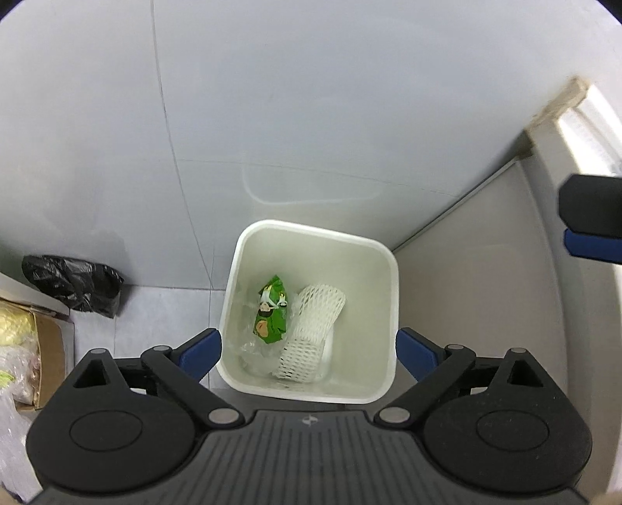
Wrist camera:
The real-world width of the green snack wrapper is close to 43 millimetres.
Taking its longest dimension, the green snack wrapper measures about 99 millimetres.
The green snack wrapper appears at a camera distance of 405 millimetres.
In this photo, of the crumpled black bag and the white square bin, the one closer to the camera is the white square bin.
